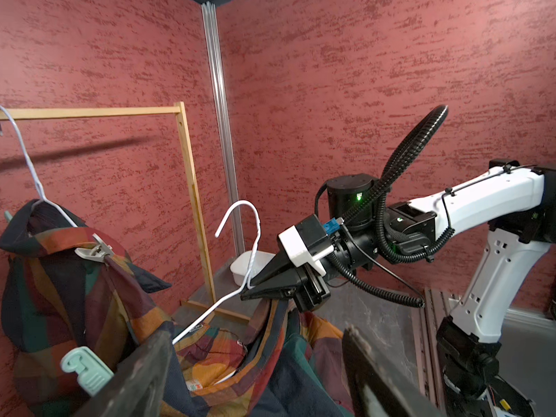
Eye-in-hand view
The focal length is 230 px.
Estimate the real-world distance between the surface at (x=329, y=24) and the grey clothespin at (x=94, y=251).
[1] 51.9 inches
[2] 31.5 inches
2
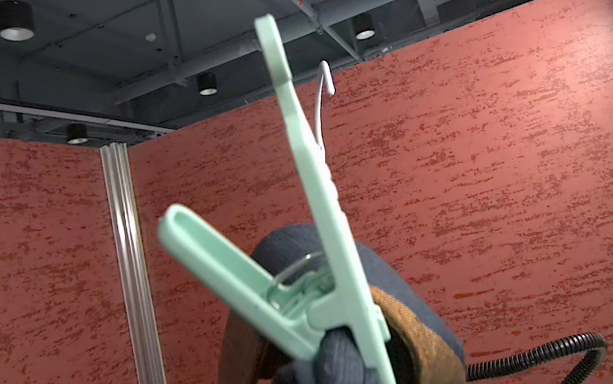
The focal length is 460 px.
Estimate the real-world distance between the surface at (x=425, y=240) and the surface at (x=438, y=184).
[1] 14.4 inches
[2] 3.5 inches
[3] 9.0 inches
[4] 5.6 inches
2
